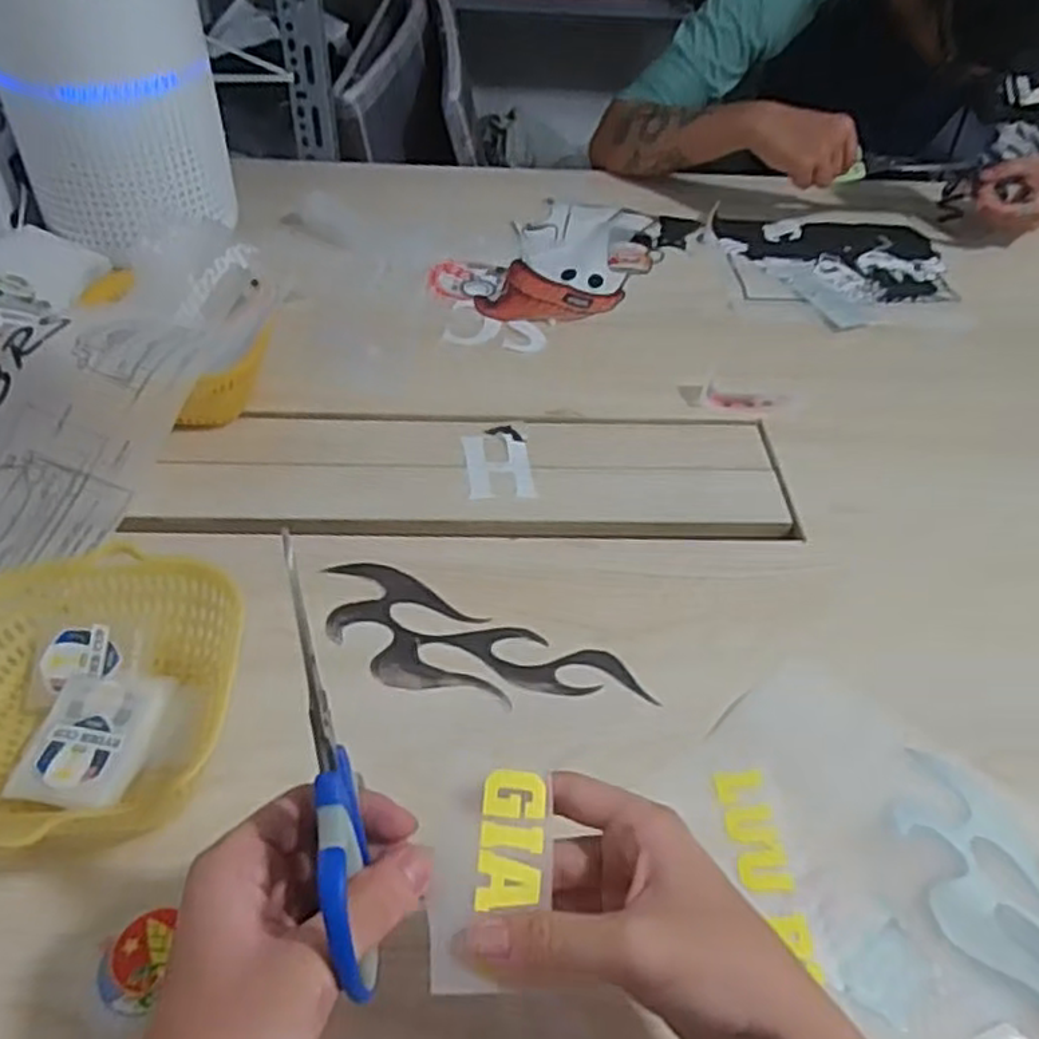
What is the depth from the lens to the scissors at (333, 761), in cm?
33.6
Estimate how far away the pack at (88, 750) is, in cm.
47.7
